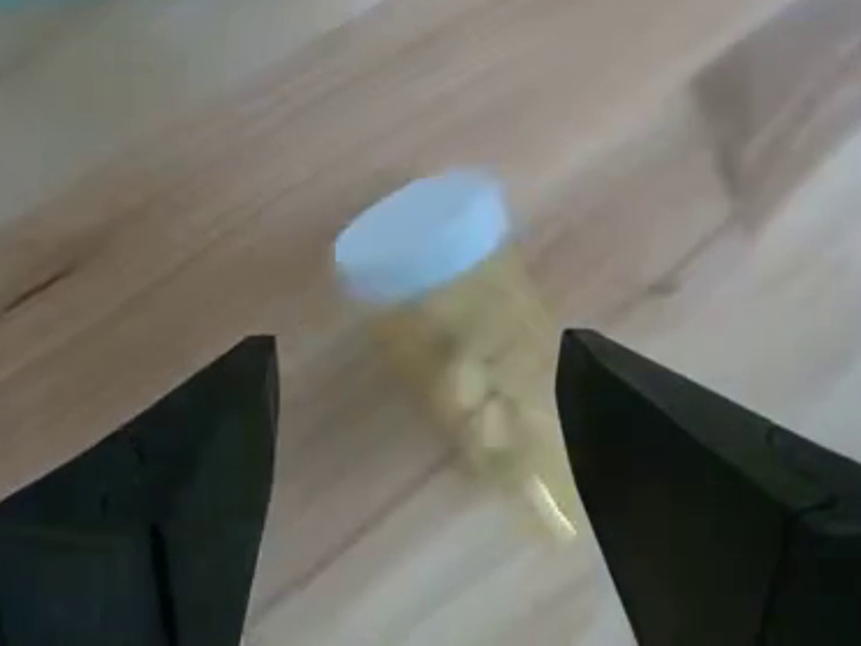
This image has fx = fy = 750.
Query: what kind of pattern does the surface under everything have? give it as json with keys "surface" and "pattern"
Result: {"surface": "tabletop or floor", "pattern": "wood grain"}
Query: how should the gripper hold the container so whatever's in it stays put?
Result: gently by the sides, lid kept on
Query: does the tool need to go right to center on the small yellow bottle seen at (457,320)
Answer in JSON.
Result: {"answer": true}
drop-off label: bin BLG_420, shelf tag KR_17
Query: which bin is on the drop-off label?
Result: BLG_420
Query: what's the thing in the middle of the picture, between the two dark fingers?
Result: a see-through yellowish bottle with a pale lid
